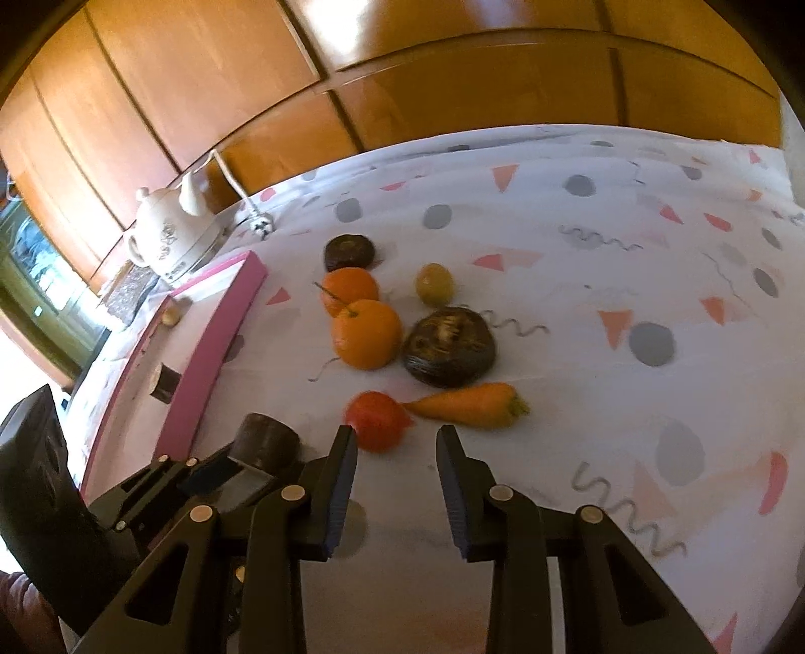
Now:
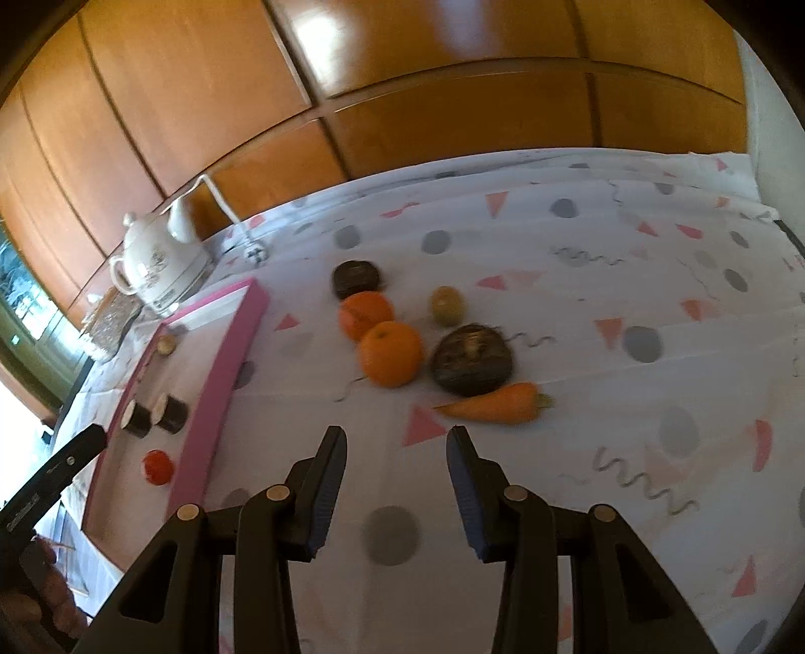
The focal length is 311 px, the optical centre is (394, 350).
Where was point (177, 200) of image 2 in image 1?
[187, 175]
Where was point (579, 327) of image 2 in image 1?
[579, 317]
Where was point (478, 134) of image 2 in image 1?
[493, 106]
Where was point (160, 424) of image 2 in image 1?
[154, 394]
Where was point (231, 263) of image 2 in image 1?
[241, 236]
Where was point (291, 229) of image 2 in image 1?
[300, 202]
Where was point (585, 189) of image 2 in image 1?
[603, 167]
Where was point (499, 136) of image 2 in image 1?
[516, 110]
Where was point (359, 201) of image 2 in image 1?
[369, 174]
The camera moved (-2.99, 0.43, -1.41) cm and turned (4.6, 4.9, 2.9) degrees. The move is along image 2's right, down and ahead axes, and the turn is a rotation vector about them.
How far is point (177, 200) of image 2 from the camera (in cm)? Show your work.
In image 1: (187, 175)
Lens distortion: too large to triangulate
Depth ≈ 35.7 cm
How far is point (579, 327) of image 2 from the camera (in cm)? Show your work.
In image 1: (579, 317)
Lens distortion: too large to triangulate
Depth ≈ 17.6 cm
